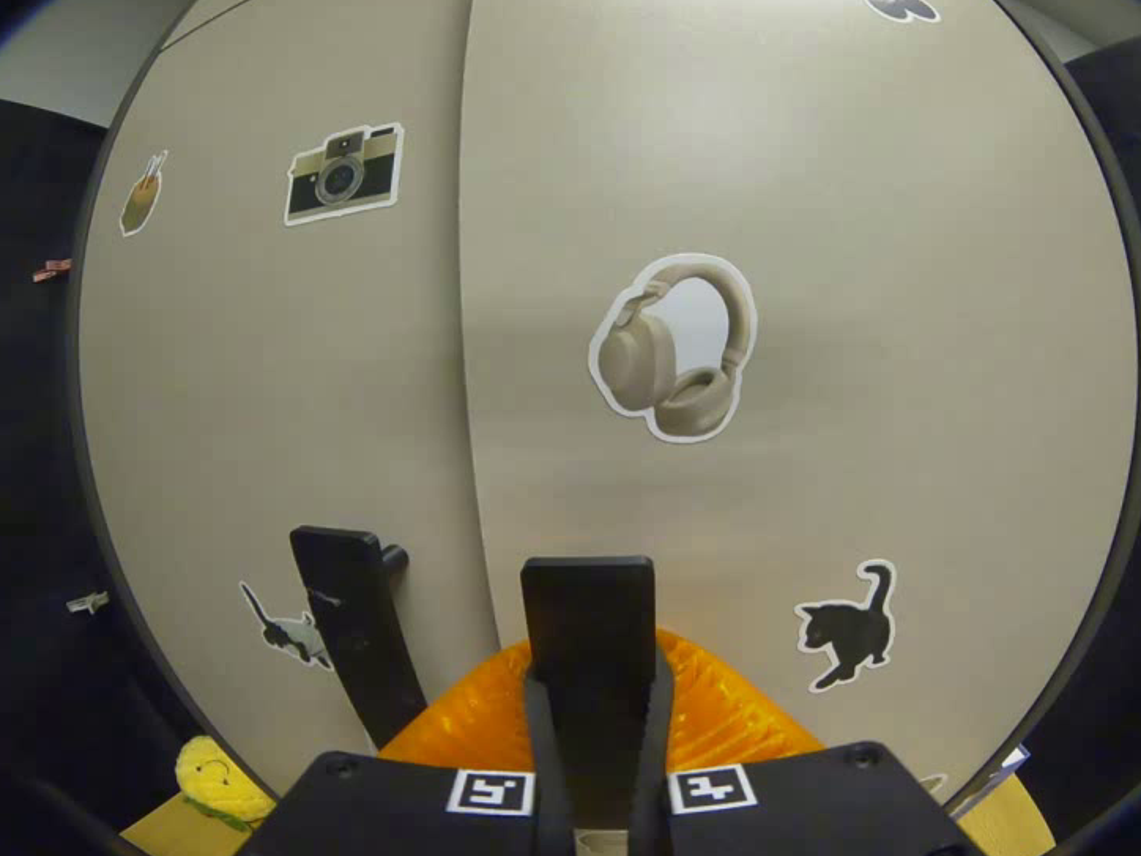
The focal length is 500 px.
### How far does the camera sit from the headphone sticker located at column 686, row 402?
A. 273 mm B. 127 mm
B. 127 mm

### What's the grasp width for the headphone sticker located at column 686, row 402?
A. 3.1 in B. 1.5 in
B. 1.5 in

